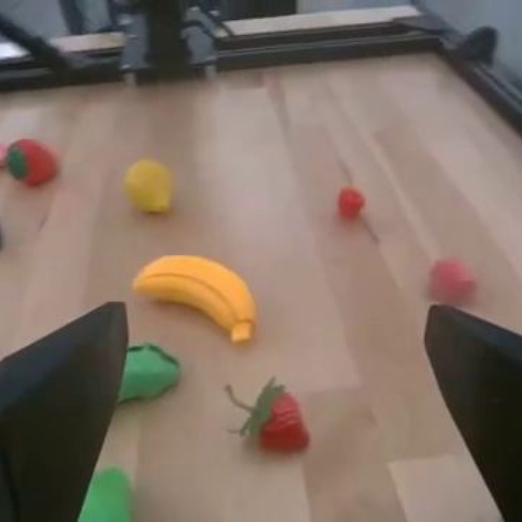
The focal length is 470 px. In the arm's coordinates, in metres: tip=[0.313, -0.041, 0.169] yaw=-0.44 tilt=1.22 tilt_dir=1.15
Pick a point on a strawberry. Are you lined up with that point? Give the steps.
Strawberry: at (274, 427)
Where the gripper would land, going straight down: below the image
Error right in the image ≈ 0.008 m
Error up in the image ≈ 0.063 m
Image right, in the arm's axes = (cos(yaw), sin(yaw)) = (cos(-0.44), sin(-0.44)) = (0.905, -0.426)
Image up, in the arm's axes = (-sin(yaw), cos(yaw)) = (0.426, 0.905)
Move = error right * image right + error up * image up = 0.008 * (0.905, -0.426) + 0.063 * (0.426, 0.905) = (0.034, 0.054) m
Goal = tip + move = (0.313, -0.041) + (0.034, 0.054) = (0.347, 0.013) m
Distance to move = sqrt(0.034^2 + 0.054^2) = 0.064 m
Lined up (within 0.02 m)? 0.064 >= 0.02, so no
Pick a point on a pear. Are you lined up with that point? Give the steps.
Pear: at (148, 180)
Where the gripper would land, going straight down: below the image
Error right in the image ≈ -0.085 m
Error up in the image ≈ 0.283 m
Image right, in the arm's axes = (cos(yaw), sin(yaw)) = (cos(-0.44), sin(-0.44)) = (0.905, -0.426)
Image up, in the arm's axes = (-sin(yaw), cos(yaw)) = (0.426, 0.905)
Move = error right * image right + error up * image up = -0.085 * (0.905, -0.426) + 0.283 * (0.426, 0.905) = (0.044, 0.292) m
Goal = tip + move = (0.313, -0.041) + (0.044, 0.292) = (0.357, 0.251) m
Distance to move = sqrt(0.044^2 + 0.292^2) = 0.295 m
Lined up (within 0.02 m)? 0.295 >= 0.02, so no
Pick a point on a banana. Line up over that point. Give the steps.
Banana: at (187, 280)
Where the gripper would land, going straight down: below the image
Error right in the image ≈ -0.046 m
Error up in the image ≈ 0.170 m
Image right, in the arm's axes = (cos(yaw), sin(yaw)) = (cos(-0.44), sin(-0.44)) = (0.905, -0.426)
Image up, in the arm's axes = (-sin(yaw), cos(yaw)) = (0.426, 0.905)
Move = error right * image right + error up * image up = -0.046 * (0.905, -0.426) + 0.170 * (0.426, 0.905) = (0.031, 0.173) m
Goal = tip + move = (0.313, -0.041) + (0.031, 0.173) = (0.344, 0.132) m
Distance to move = sqrt(0.031^2 + 0.173^2) = 0.176 m
Lined up before the move (within 0.02 m)? 0.176 >= 0.02, so no
